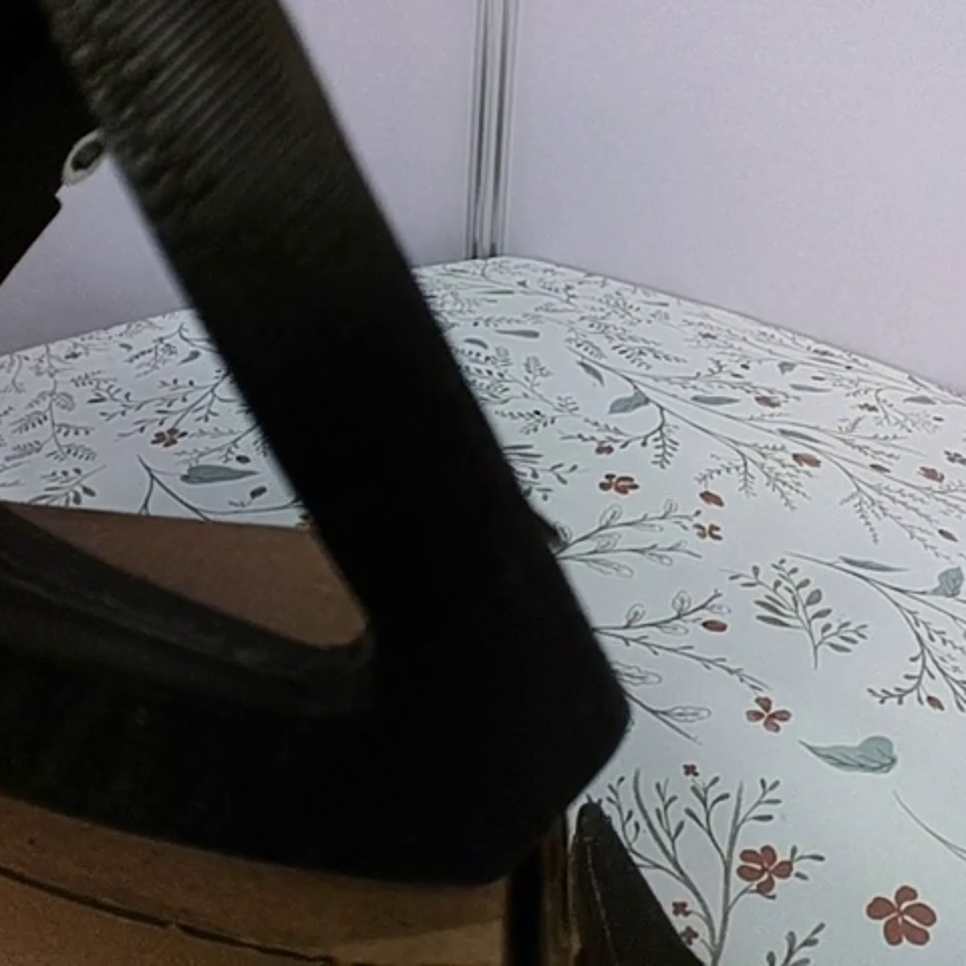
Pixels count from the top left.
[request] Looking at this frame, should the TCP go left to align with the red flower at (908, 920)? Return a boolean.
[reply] false
